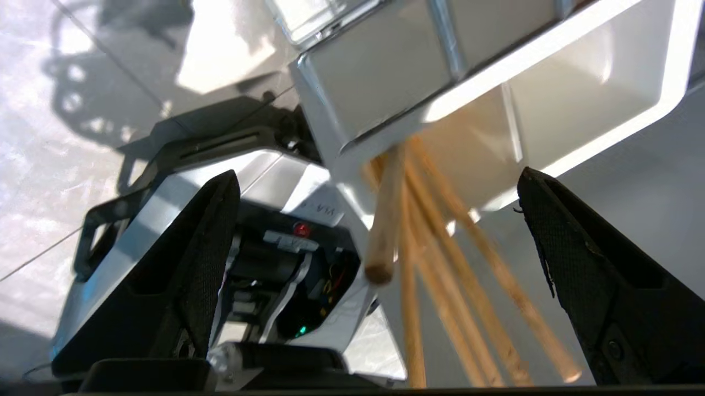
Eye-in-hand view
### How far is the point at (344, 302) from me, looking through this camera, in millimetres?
Estimated at 775mm.

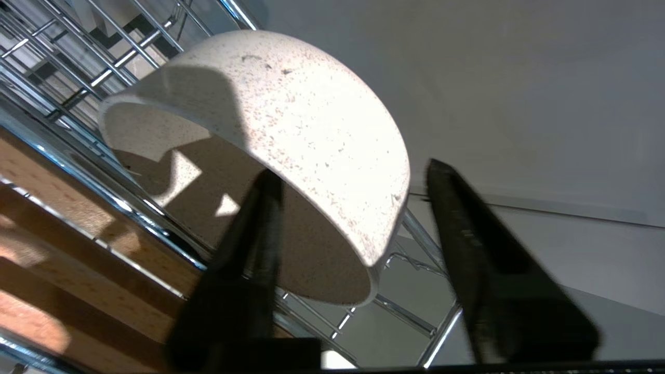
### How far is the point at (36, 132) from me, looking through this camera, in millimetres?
Estimated at 101mm.

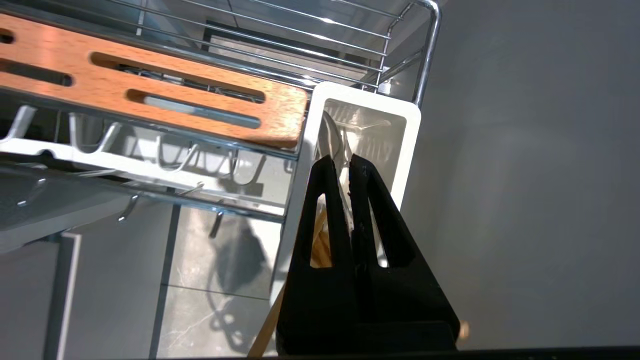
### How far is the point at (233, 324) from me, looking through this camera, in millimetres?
Estimated at 843mm.

